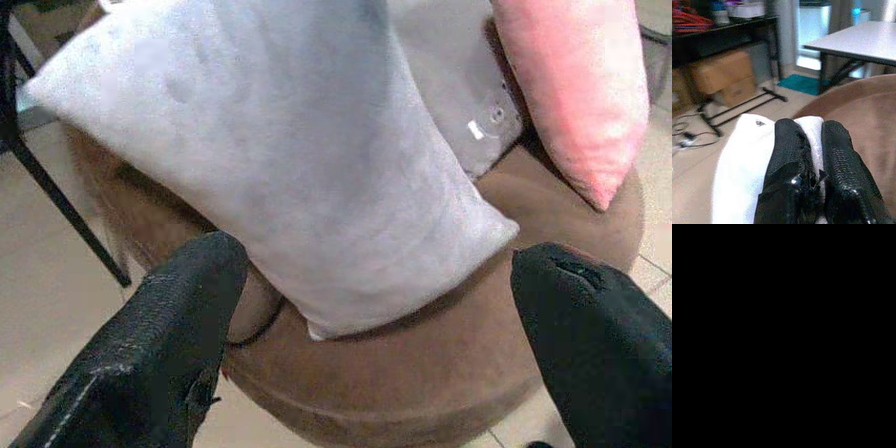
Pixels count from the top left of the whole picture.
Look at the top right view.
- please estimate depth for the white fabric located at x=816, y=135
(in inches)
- 3.1 in or so.
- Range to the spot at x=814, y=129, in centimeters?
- 8.1 cm, roughly.
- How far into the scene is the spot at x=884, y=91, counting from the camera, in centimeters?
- That's 45.5 cm.
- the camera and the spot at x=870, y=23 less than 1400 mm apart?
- yes
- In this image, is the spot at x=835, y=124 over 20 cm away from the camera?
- no
